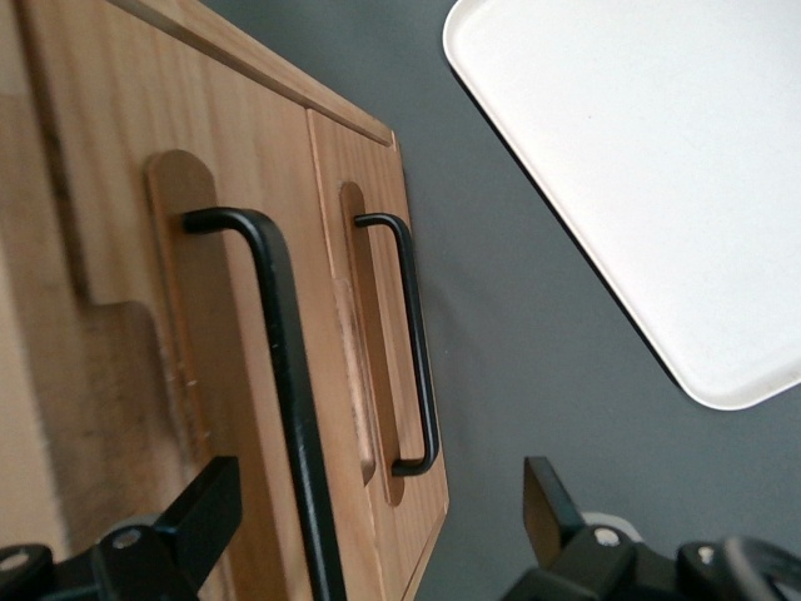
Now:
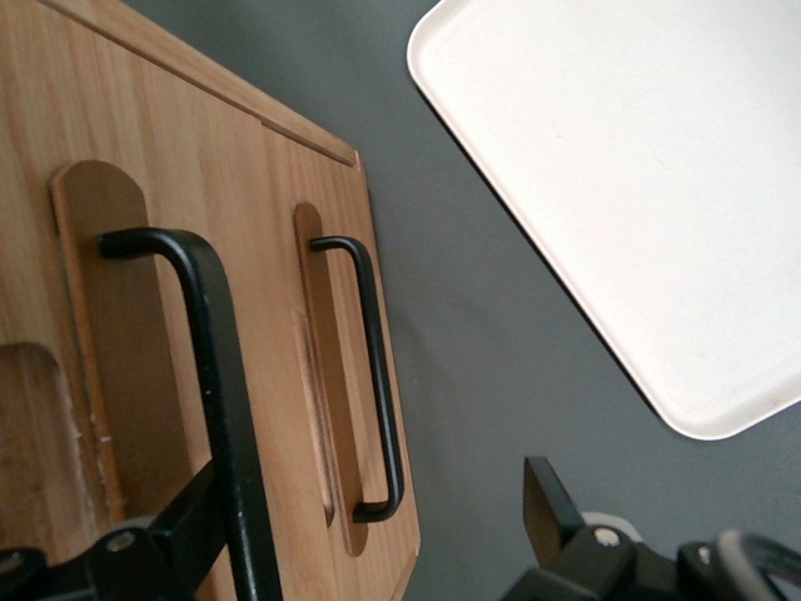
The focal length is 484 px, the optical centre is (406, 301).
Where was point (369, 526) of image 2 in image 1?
[405, 481]
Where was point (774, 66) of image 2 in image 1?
out of view
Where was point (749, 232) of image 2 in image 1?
[774, 210]
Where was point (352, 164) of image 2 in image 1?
[389, 144]
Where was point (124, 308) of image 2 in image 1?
[214, 273]
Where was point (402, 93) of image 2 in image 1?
[437, 75]
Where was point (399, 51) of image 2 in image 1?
[435, 34]
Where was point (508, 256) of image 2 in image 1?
[537, 232]
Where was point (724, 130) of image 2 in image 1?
[753, 110]
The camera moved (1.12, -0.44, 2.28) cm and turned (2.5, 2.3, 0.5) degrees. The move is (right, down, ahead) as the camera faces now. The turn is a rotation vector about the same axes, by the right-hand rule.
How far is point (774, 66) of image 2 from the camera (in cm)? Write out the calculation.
Same point in image 1: out of view, so can't triangulate
Depth by eye ≈ 32.4 cm
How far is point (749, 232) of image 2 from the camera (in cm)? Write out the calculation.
Same point in image 1: (774, 210)
Lens distortion: small
With the camera's turn undone = (774, 210) rotated by (-2.5, -2.3, -0.5) degrees = (741, 231)
Disparity in x = 741 - 749 = -8 px, too small to triangulate
Depth by eye ≈ 33.8 cm
